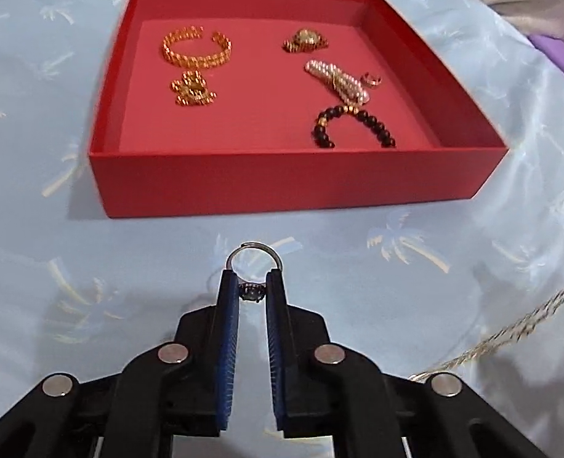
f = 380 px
which one closer to camera, the surface at <190, 322> or the surface at <478, 50>? Reply in plain English.
The surface at <190, 322> is nearer the lens.
distance camera the surface at <28, 297>
Reply in plain English.
Around 154 millimeters.
What is the depth value of the surface at <322, 95>? Reply in plain English.
That's 283 millimeters.
I want to know how far the surface at <284, 440> is from the camera. Reply in plain English.
144 millimeters or so.
how far past the surface at <37, 102> is the surface at <237, 10>, depth-wise
Reply in plain English.
96 millimeters.
